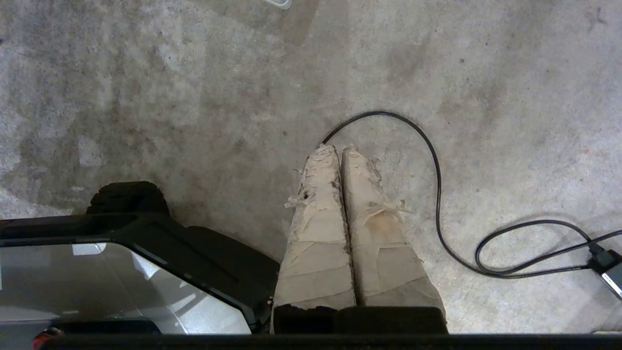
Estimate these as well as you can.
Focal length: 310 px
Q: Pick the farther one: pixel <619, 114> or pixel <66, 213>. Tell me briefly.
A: Pixel <66, 213>.
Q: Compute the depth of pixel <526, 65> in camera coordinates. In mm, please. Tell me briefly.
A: Its depth is about 475 millimeters.
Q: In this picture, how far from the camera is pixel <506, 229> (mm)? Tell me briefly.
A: Somewhere near 551 millimeters.
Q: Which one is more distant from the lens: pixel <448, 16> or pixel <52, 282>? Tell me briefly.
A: Pixel <448, 16>, it's more distant.
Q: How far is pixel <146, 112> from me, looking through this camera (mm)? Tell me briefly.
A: I'd say 524 millimeters.
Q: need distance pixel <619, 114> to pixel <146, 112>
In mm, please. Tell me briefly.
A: Approximately 775 millimeters.
